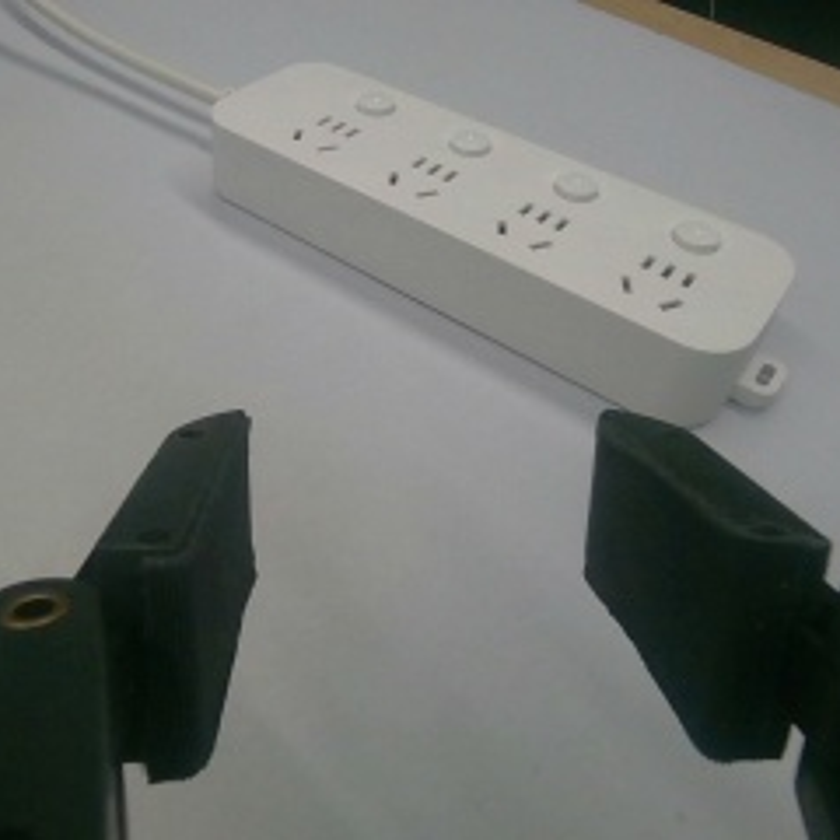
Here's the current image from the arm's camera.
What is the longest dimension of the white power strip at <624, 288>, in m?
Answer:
The longest visible dimension of the white power strip at <624, 288> is 0.188 metres.
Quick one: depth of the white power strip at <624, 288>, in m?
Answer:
From the viewpoint of this photo, the white power strip at <624, 288> is 0.219 metres away.
